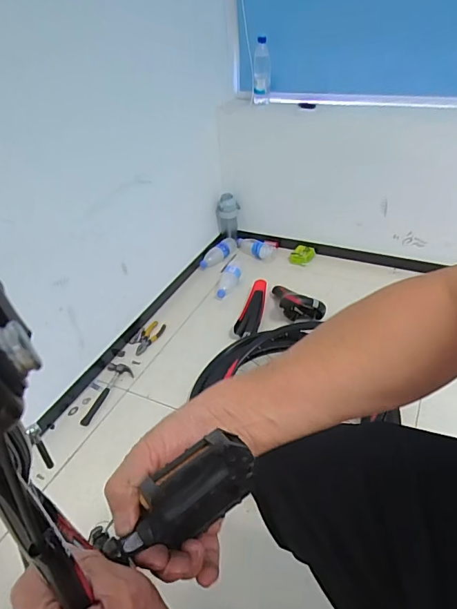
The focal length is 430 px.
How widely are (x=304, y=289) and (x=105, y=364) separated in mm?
754

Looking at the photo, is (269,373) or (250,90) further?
(250,90)

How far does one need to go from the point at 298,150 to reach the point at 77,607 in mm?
1674

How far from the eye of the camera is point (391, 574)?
1.469ft

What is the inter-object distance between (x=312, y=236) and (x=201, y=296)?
53.8cm

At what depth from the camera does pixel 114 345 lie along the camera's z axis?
1445 millimetres

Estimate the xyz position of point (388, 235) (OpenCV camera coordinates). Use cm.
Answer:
(61.7, -26.8, 166.9)

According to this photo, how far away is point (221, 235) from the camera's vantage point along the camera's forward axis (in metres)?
1.922

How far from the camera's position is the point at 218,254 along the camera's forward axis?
179.5cm

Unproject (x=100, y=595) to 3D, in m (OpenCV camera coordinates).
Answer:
(-0.077, 0.175, 0.259)

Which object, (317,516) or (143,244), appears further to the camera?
(143,244)

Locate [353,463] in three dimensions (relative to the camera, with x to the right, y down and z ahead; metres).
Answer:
(0.141, 0.179, 0.487)

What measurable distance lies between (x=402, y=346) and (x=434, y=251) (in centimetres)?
142.7

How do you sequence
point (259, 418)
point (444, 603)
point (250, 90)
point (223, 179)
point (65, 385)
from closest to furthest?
point (259, 418) → point (444, 603) → point (65, 385) → point (250, 90) → point (223, 179)

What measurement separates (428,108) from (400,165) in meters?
0.220

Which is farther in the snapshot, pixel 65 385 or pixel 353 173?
pixel 353 173

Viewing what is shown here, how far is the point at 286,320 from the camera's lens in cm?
150.4

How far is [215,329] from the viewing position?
1.566m

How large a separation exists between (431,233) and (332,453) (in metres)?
1.333

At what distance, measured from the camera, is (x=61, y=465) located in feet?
3.654

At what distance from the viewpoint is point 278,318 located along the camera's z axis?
60.05 inches

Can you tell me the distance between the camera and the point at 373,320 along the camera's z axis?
356 mm

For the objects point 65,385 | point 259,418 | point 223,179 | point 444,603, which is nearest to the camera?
point 259,418
